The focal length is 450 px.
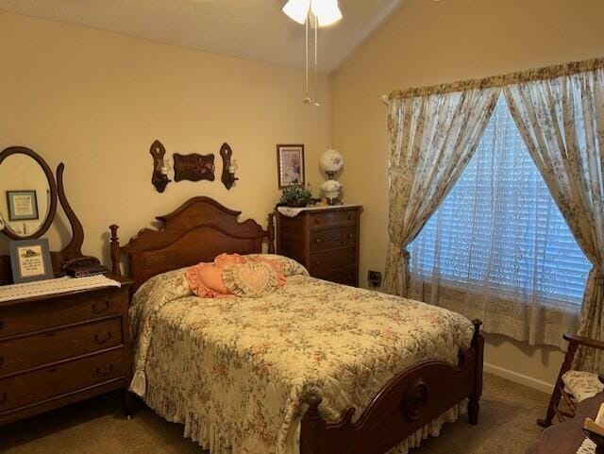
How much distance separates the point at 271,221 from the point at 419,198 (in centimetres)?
124

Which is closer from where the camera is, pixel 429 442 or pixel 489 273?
pixel 429 442

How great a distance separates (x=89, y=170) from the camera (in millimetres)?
2930

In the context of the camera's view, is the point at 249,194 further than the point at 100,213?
Yes

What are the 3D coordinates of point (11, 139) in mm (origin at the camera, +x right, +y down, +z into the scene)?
(-1689, -511, 2635)

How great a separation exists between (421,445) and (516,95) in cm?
227

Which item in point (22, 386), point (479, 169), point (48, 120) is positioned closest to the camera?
point (22, 386)

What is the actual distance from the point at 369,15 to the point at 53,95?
7.90 ft

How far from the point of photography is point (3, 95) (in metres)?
2.58

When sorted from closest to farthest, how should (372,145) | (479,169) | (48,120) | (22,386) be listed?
(22,386) < (48,120) < (479,169) < (372,145)

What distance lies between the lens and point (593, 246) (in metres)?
2.75

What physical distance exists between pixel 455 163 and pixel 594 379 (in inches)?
65.2

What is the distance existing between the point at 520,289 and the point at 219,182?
2.36m

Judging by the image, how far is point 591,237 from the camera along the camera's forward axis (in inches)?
108

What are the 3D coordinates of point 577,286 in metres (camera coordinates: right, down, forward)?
(1.78, 0.38, 2.93)

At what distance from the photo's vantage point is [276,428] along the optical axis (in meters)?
1.87

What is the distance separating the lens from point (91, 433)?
259cm

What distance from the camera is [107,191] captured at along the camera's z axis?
3.01 m

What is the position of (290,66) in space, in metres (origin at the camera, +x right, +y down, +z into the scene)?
(-0.10, -1.41, 3.98)

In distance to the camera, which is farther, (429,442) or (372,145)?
(372,145)

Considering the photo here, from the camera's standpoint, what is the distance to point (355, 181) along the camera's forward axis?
4.19m

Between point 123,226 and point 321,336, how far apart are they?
5.52ft

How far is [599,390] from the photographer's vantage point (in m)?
2.21
